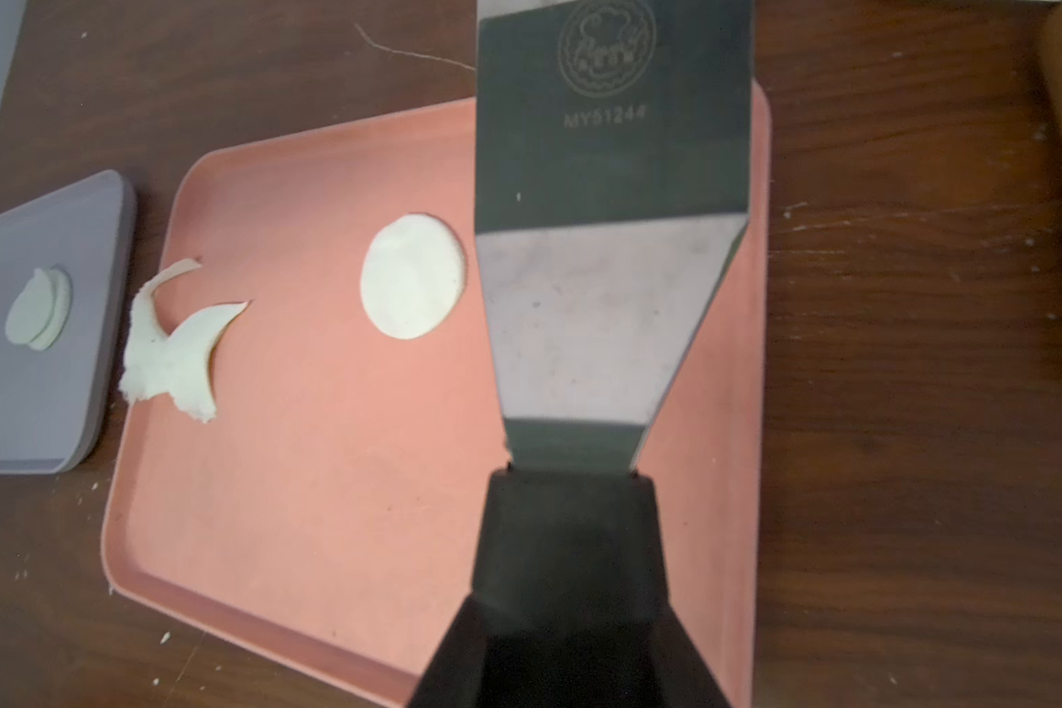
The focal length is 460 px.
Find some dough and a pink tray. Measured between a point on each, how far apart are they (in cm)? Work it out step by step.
Dough: at (413, 271), depth: about 25.3 cm
Pink tray: at (294, 517), depth: about 25.4 cm
Offset across the image: about 14.2 cm
Depth offset = 25.4 - 25.3 = 0.1 cm
Distance = sqrt(offset across the image^2 + depth offset^2) = sqrt(14.2^2 + 0.1^2) = 14.2 cm
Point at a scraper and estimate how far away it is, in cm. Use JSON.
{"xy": [597, 142], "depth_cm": 8.3}
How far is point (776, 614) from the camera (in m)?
0.164
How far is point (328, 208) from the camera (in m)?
0.291
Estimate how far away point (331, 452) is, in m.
0.252
